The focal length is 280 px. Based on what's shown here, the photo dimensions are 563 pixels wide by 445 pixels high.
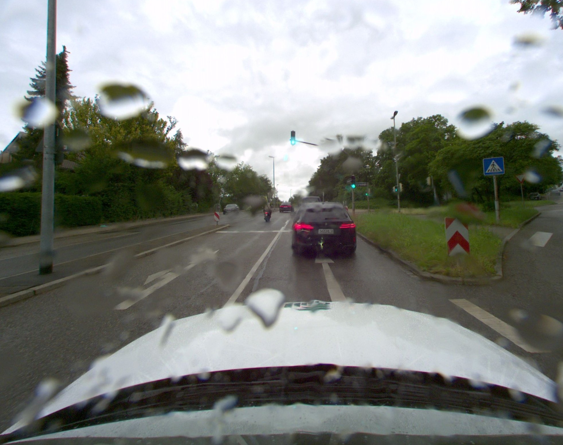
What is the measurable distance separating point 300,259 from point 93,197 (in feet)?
62.9

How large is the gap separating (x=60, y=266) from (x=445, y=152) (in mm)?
18578

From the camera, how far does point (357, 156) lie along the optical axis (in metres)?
55.6

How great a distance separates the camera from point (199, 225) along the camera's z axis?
693 inches

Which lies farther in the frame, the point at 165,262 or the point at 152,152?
the point at 152,152

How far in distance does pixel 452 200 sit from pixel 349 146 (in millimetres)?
21874

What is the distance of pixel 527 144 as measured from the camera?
13686mm

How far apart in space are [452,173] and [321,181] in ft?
156

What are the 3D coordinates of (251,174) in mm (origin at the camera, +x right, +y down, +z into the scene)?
(-8204, -13612, 79274)

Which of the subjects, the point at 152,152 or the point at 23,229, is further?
the point at 152,152

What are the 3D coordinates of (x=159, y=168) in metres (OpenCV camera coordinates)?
(-11.51, -5.22, 27.34)

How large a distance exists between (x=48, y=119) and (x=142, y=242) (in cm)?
641

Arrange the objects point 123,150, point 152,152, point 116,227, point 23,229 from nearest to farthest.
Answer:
point 23,229 → point 116,227 → point 123,150 → point 152,152

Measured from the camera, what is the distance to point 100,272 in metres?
6.81

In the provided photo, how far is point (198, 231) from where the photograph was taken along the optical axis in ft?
46.4

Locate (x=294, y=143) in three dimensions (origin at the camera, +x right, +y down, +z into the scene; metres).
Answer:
(0.88, -4.88, 17.10)

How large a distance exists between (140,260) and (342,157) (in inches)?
2190

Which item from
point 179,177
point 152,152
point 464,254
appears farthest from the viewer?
point 179,177

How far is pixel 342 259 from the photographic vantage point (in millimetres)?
7254

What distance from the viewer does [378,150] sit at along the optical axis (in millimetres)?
47908

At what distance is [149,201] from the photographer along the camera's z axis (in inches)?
1104

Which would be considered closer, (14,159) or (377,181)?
(14,159)

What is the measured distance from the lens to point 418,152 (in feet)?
138
